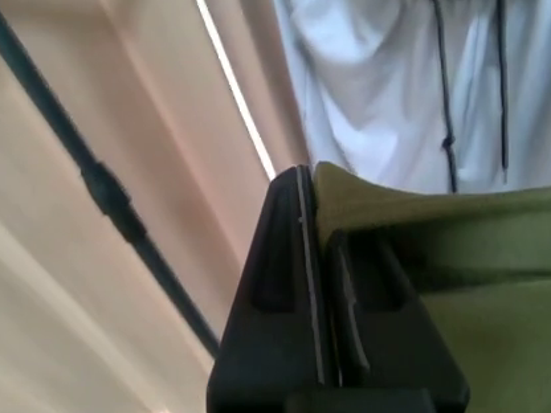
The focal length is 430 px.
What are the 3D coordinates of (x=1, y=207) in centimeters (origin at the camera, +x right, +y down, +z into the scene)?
(-36.1, 0.1, 56.5)

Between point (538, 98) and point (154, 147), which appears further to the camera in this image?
point (154, 147)

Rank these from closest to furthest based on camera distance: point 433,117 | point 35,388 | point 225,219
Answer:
point 433,117, point 225,219, point 35,388

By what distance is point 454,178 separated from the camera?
37.7cm

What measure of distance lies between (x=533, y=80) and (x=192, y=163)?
0.41 meters

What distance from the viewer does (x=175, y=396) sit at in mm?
900

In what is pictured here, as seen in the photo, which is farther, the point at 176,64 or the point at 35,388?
the point at 35,388

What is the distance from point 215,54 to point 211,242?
0.983 ft

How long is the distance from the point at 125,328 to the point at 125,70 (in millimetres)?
457

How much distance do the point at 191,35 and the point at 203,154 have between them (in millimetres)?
152

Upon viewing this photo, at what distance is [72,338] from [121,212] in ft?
1.38

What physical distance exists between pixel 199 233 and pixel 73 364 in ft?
1.24

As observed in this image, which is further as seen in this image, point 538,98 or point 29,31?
point 29,31

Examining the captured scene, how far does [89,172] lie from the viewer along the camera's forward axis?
401mm

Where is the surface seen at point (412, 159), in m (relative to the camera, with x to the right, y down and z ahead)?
(0.130, -0.045, 0.405)

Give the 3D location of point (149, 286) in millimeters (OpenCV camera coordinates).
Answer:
(-206, 130, 703)

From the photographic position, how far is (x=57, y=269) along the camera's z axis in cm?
64.1

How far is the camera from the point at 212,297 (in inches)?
29.14

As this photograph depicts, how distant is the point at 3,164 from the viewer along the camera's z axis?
0.53m

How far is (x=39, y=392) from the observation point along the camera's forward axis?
31.96 inches

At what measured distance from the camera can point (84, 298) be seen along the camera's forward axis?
2.249 ft

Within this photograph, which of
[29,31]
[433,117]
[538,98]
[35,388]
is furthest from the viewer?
[35,388]

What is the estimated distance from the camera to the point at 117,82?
1.661 ft
